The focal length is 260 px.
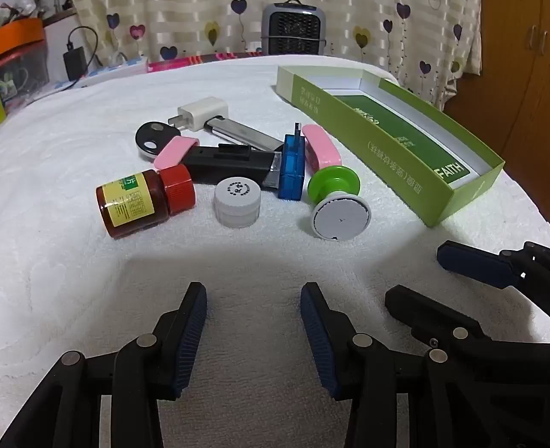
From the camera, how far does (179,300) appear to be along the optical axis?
0.387 feet

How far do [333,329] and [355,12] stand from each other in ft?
2.965

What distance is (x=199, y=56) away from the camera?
19.50 inches

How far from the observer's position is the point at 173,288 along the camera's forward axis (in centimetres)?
12.2

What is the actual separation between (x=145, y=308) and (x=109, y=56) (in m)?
0.744

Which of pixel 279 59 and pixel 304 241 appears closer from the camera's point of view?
pixel 304 241

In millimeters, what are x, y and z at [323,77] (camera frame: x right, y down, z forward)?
(69, -195, 312)

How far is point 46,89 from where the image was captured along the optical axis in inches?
13.53

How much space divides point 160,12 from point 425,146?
0.670m

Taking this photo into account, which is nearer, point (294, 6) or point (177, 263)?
point (177, 263)

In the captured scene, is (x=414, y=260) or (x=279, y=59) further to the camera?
(x=279, y=59)

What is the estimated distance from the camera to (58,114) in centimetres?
25.3

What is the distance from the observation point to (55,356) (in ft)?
0.273

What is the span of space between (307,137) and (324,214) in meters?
0.078

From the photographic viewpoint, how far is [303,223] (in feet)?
0.523

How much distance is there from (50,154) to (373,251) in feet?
0.997

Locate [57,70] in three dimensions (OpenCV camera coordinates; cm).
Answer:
(-66.9, -48.7, 50.8)

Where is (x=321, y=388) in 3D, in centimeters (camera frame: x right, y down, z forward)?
(2.1, 7.0, 9.6)

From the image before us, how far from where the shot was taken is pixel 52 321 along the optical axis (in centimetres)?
9.5

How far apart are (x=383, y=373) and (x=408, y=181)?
5.74 inches

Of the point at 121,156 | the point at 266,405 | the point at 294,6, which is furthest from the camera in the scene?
the point at 294,6

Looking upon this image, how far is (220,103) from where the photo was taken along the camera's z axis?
0.754ft

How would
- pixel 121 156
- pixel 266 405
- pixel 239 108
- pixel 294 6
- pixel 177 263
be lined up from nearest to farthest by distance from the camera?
pixel 266 405
pixel 177 263
pixel 121 156
pixel 239 108
pixel 294 6
